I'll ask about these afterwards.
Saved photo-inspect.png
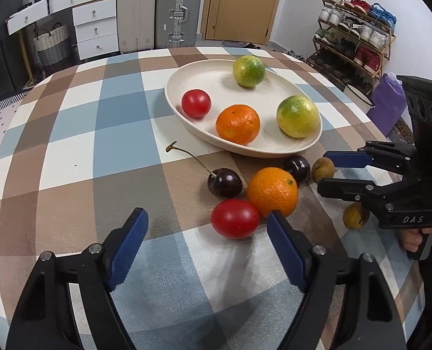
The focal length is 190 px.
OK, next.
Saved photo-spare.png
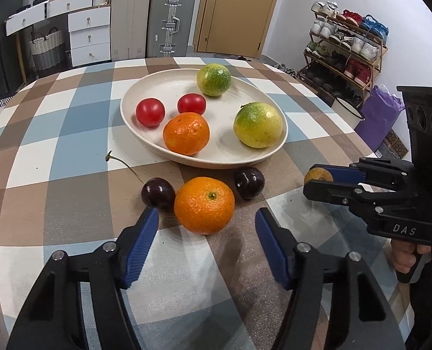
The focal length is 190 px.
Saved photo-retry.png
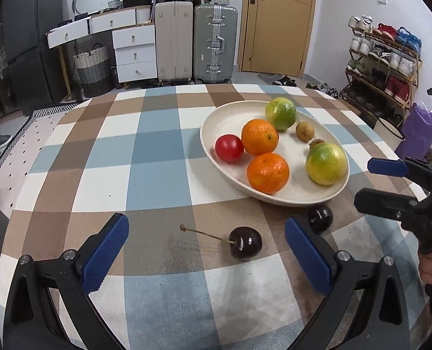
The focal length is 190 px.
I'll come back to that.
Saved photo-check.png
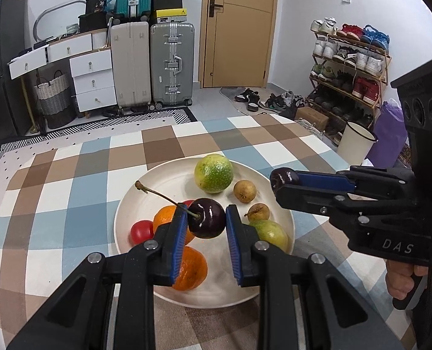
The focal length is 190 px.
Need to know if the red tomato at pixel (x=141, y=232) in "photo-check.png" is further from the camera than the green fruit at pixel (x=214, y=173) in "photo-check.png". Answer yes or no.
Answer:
no
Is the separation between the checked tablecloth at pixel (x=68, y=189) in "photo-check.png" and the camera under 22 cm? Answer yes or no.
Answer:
no
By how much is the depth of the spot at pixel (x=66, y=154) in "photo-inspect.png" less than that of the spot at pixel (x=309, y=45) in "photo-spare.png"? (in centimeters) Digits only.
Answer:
141.1
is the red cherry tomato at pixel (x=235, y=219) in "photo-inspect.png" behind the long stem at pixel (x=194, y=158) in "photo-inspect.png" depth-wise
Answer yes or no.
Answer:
no
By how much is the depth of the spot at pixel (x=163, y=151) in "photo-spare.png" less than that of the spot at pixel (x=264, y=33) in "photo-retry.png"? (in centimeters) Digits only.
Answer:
187.5
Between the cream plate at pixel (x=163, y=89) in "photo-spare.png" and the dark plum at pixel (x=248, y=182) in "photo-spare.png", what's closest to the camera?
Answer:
dark plum
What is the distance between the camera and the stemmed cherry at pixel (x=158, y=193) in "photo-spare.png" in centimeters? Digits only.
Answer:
17.2
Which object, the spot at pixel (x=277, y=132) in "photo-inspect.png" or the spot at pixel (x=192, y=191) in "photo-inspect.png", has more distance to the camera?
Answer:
spot at pixel (x=277, y=132) in "photo-inspect.png"
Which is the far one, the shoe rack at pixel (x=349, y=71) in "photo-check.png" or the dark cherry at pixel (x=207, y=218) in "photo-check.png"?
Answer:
shoe rack
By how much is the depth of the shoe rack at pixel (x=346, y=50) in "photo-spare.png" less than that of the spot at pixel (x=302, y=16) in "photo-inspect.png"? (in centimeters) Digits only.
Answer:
47.8
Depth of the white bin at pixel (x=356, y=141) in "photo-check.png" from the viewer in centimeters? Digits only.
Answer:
122.2
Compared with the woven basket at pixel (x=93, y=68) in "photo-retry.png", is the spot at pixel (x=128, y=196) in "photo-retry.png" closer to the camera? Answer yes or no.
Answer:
yes
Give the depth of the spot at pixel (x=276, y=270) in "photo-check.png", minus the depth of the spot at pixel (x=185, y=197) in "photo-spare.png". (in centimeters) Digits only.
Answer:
-9.4
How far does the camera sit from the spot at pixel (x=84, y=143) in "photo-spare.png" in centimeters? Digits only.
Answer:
21.8
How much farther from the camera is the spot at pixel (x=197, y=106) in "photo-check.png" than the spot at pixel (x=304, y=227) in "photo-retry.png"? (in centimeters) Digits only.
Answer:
194.0
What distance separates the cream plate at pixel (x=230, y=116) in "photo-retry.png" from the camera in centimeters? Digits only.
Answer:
36.2
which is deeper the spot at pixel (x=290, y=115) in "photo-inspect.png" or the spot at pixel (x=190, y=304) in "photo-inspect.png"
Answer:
spot at pixel (x=290, y=115) in "photo-inspect.png"
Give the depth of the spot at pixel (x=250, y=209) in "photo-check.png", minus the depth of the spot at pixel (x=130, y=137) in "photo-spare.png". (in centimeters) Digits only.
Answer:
4.2
